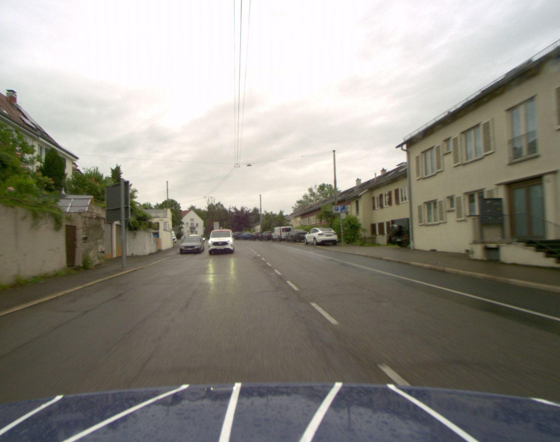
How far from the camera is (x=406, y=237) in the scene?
20.2m

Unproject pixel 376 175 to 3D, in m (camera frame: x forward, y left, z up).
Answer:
(38.05, -11.07, 5.35)

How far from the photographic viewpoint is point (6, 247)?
26.8 ft

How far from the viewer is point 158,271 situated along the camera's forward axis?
1377 centimetres

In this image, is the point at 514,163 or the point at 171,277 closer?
the point at 171,277

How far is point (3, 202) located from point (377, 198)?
31.8m

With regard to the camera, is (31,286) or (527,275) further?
(527,275)

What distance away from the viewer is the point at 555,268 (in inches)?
388

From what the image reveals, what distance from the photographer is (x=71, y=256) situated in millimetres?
12095

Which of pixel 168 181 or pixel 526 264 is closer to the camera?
pixel 526 264

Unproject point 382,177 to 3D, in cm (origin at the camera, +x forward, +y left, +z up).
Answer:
(3858, -1197, 512)

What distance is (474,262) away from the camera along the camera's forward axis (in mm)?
12689

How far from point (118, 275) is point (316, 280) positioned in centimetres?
834

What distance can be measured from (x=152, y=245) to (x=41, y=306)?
707 inches

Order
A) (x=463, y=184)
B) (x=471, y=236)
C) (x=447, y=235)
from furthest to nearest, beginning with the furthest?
(x=447, y=235) > (x=463, y=184) > (x=471, y=236)

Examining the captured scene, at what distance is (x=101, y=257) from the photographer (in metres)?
14.6

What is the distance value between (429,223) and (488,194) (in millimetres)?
4292

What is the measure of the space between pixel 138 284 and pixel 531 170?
14634 mm

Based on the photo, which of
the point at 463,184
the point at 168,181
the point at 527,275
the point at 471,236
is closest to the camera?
the point at 527,275

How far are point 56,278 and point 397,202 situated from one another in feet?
90.2

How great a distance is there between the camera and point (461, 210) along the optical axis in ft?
50.3

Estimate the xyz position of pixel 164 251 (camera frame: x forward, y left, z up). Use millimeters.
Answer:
(26861, 11131, -2909)

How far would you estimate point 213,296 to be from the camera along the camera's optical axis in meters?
7.77
